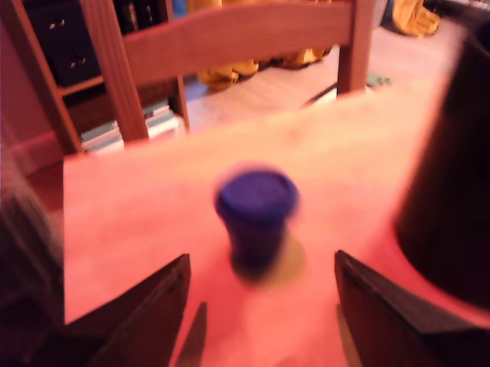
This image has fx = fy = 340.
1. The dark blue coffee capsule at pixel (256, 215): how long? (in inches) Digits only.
1.8
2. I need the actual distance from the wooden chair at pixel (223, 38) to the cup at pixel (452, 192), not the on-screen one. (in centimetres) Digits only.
31.9
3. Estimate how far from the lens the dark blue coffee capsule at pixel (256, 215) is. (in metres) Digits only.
0.134
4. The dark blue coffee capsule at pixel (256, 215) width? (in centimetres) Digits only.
3.0
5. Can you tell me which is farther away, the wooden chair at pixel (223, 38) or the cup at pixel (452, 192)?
wooden chair
